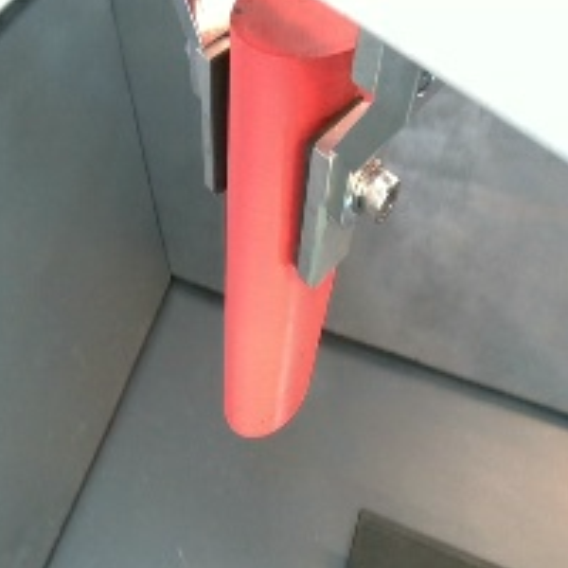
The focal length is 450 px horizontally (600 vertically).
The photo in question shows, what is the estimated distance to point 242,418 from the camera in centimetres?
21.7

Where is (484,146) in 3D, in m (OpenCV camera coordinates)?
(0.160, -0.083, 0.373)

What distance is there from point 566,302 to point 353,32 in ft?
1.039

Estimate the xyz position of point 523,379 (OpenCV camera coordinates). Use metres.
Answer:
(0.197, 0.059, 0.382)

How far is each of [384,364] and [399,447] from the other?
5.8 cm

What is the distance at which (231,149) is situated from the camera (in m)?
0.147

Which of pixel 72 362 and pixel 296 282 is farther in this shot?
pixel 72 362

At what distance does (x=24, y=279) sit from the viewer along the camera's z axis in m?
0.321

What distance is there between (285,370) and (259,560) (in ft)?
0.583

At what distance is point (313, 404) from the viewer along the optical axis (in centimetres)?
38.3

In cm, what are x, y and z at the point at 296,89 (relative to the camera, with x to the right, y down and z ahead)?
(0.3, -4.0, 12.5)

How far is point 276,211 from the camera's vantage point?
6.07 inches

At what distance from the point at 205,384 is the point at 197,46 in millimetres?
285

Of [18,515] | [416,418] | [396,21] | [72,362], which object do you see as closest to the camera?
[396,21]

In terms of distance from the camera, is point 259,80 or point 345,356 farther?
point 345,356

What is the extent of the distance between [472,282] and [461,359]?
4.9 centimetres

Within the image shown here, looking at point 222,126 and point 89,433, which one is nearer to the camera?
point 222,126

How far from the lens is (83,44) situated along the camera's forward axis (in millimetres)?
388

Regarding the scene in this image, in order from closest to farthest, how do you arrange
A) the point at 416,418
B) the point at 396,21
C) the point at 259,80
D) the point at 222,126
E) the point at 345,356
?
the point at 396,21
the point at 259,80
the point at 222,126
the point at 416,418
the point at 345,356

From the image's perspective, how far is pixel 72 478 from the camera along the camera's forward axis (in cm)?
32.7

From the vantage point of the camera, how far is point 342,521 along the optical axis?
33.8 cm

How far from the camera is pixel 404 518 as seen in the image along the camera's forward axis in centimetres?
34.1

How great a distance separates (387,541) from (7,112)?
0.367m
